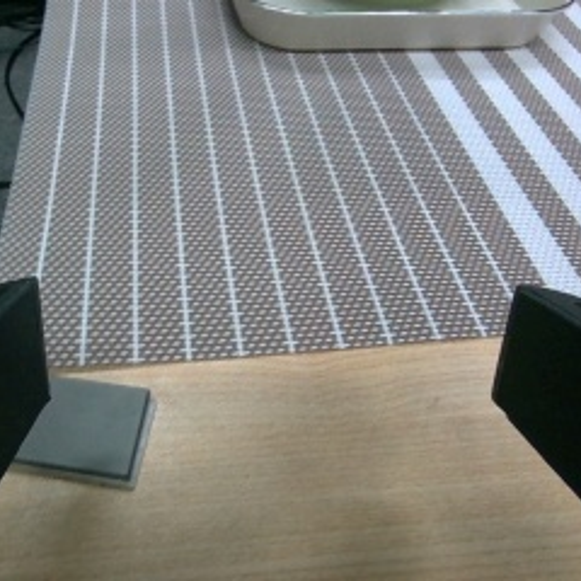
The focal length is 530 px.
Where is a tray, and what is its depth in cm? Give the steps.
Position in the image: (400, 27)
Opposite edges: (243, 25), (541, 25)
Apparent size = 541 - 243 = 298 px
Actual size: about 12.4 cm
Depth = focal length * actual size / apparent size = 530 * 12.4 / 298 = 22.1 cm
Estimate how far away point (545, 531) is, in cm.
10.6
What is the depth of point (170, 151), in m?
0.176
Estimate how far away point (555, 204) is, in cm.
16.8
